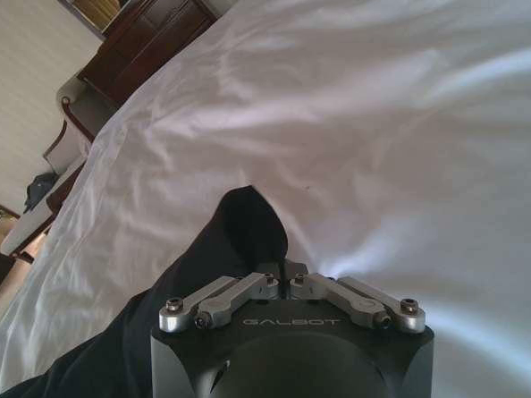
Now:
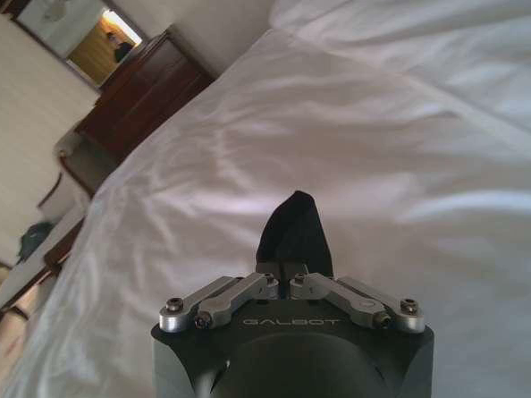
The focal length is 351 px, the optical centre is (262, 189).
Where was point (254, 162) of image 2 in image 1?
[259, 74]
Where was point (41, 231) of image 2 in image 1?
[48, 180]
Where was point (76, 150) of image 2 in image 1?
[79, 97]
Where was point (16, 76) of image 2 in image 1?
[16, 17]
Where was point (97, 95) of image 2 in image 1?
[100, 41]
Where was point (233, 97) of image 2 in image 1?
[240, 24]
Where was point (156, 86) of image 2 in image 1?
[162, 32]
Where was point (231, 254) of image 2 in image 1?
[230, 165]
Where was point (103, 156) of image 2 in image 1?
[107, 105]
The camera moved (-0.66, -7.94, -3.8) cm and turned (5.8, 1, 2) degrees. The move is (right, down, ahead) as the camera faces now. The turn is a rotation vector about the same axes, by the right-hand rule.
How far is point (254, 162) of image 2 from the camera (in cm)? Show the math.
Same point in image 1: (259, 74)
Lens distortion: small
Without the rotation = (259, 74) rotated by (-5.8, -1, -2) degrees = (250, 112)
Shift in y = 112 - 162 = -50 px
Pixels from centre = 112 - 189 = -77 px
Depth = (focal length * move down - pixels from centre * move ahead) / shift = (351 * (-7.94) - (-77) * (-3.8)) / (-50) = (-2786.94 - 292.6) / (-50) = -3079.54 / (-50) = 61.6 cm
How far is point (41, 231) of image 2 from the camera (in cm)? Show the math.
Same point in image 1: (48, 180)
Lens distortion: small
Without the rotation = (48, 180) rotated by (-5.8, -1, -2) degrees = (39, 223)
Shift in y = 223 - 231 = -8 px, too small to triangulate
Depth by eye ≈ 358.8 cm
